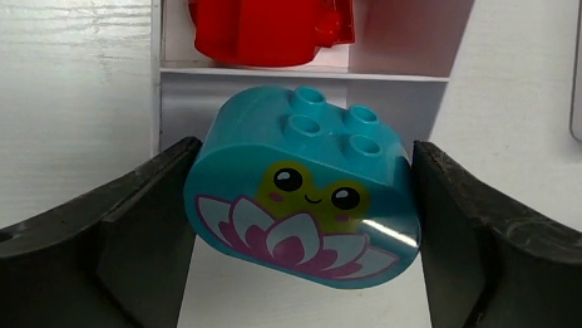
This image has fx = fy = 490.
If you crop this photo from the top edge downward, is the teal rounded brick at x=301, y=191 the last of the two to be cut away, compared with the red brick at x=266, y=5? Yes
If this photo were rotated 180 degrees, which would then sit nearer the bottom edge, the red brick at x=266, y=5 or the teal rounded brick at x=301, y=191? The red brick
